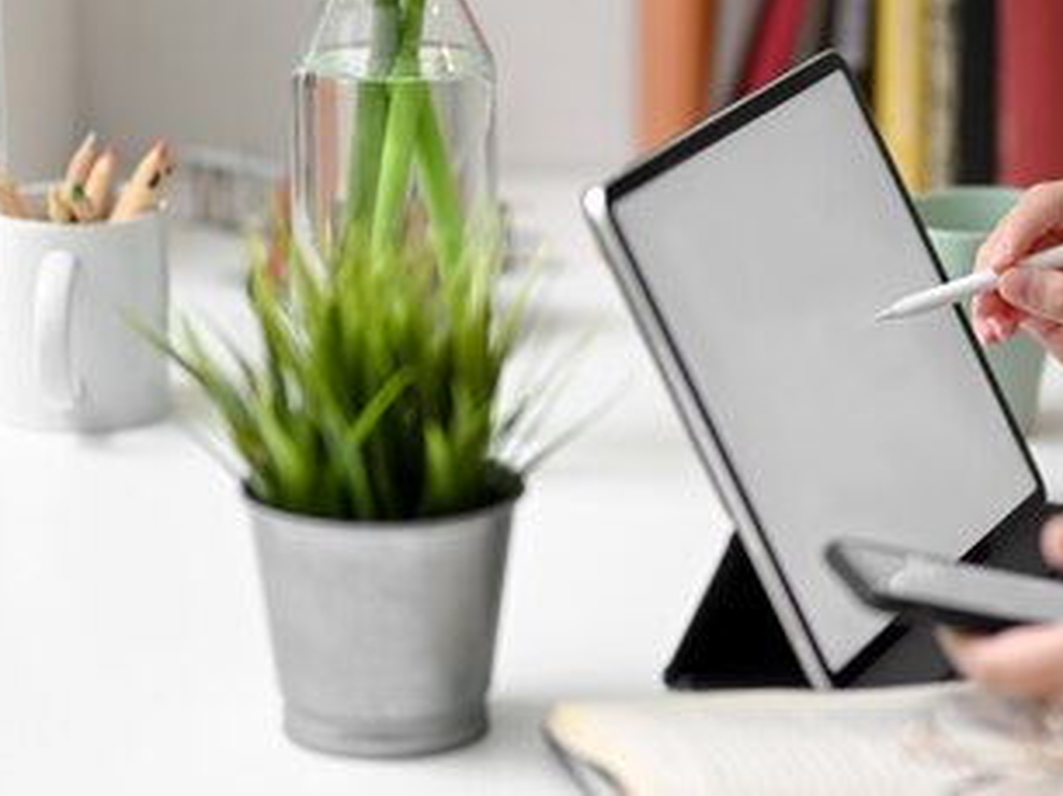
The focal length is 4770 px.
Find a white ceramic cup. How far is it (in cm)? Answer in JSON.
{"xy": [78, 321], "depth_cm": 214.4}
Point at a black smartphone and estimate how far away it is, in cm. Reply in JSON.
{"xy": [960, 589], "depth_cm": 173.2}
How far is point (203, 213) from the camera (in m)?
2.609
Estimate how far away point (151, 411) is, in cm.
217.1
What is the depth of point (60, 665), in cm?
183.5
